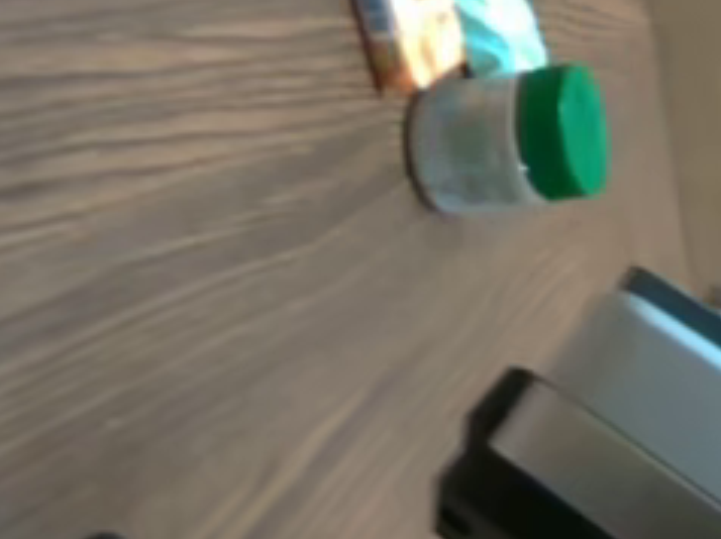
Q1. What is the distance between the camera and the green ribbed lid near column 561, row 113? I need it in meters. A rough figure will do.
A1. It's about 0.45 meters away.

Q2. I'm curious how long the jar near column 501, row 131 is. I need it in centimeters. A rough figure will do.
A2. close to 10 centimeters

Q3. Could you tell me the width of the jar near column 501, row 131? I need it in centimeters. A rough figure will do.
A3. About 6 centimeters, judging by the image.

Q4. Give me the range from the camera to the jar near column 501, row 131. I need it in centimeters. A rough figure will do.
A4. Approximately 46 centimeters.

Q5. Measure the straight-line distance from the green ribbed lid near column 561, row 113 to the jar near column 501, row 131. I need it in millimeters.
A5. Somewhere around 30 millimeters.

